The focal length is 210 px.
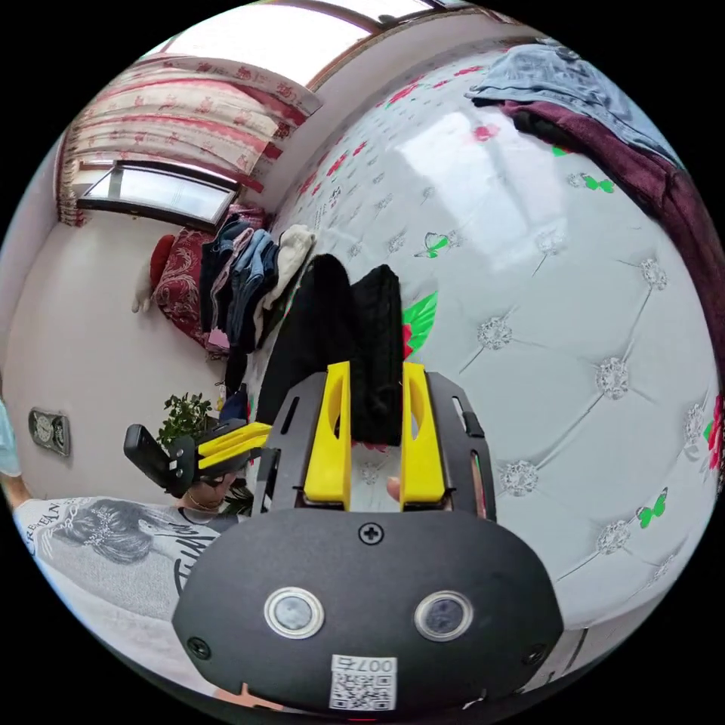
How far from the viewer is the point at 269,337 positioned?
2.436 feet

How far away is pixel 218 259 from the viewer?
18.82 inches

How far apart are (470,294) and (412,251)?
0.419 ft

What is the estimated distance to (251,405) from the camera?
2.656 feet

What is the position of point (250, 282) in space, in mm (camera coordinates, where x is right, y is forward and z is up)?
(-342, 560, 264)

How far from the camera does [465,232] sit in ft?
0.725

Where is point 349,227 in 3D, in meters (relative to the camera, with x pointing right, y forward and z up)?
(-0.033, 0.452, 0.346)

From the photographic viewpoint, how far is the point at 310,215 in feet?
2.380

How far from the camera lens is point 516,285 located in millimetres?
171

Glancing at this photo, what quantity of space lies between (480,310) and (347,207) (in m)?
0.519

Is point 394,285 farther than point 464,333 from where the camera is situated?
Yes

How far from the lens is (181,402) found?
96.2cm

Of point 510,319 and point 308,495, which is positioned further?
point 510,319

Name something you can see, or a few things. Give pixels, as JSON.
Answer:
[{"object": "pants", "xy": [355, 325]}]

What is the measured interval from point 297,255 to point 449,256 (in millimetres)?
536

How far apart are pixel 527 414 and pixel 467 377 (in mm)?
70

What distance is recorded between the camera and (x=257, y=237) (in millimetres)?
606

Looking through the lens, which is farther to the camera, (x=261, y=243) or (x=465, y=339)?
(x=261, y=243)
